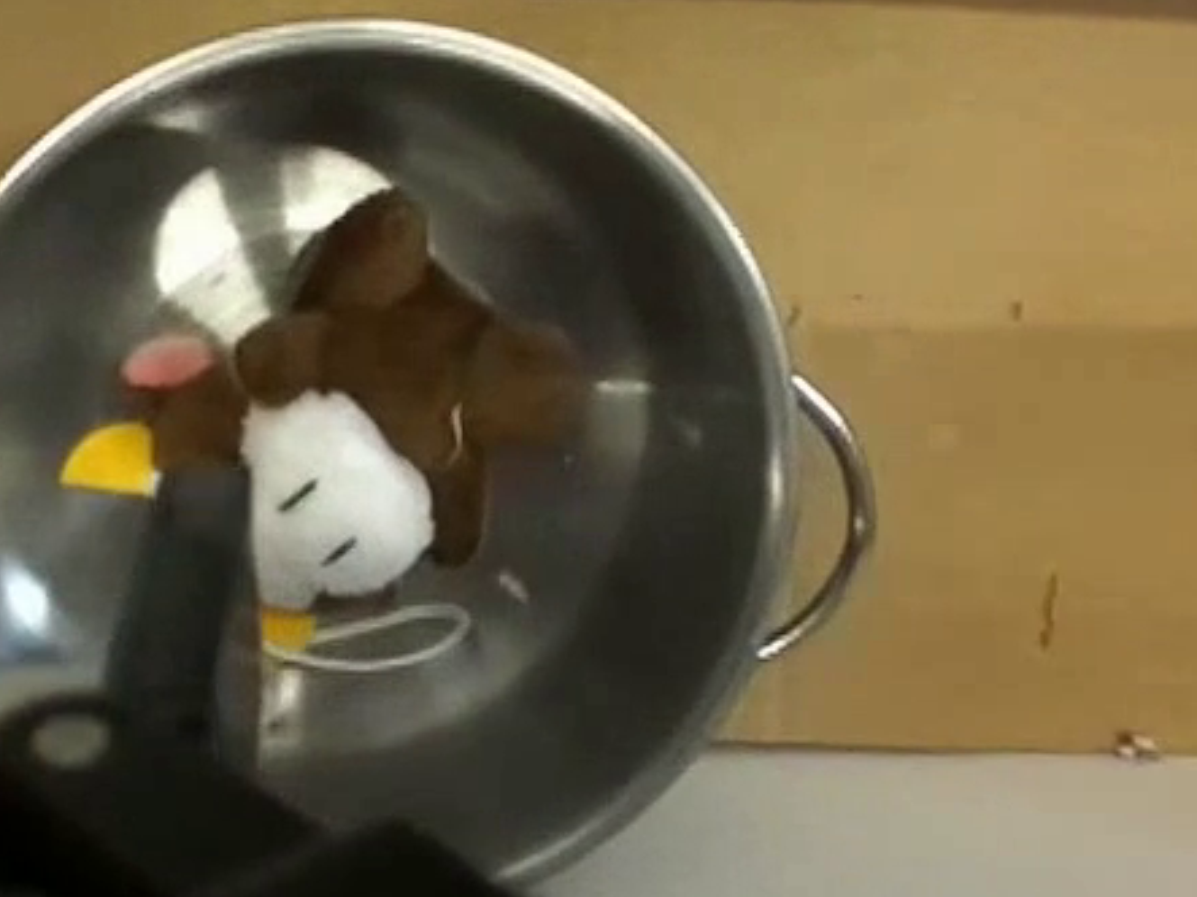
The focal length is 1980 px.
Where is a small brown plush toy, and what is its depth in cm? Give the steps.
Location: (460, 379)
Opposite edges: (292, 302), (466, 560)
Size in the image = √((466 − 292)² + (560 − 302)²) = 311 px
Actual size ≈ 4.6 cm
Depth = focal length × actual size / size in the image = 1980 × 4.6 / 311 = 29.3 cm
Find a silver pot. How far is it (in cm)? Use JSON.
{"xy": [509, 744], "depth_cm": 29.0}
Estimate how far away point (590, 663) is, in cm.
29.1
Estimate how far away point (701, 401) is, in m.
0.285
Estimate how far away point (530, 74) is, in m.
0.271
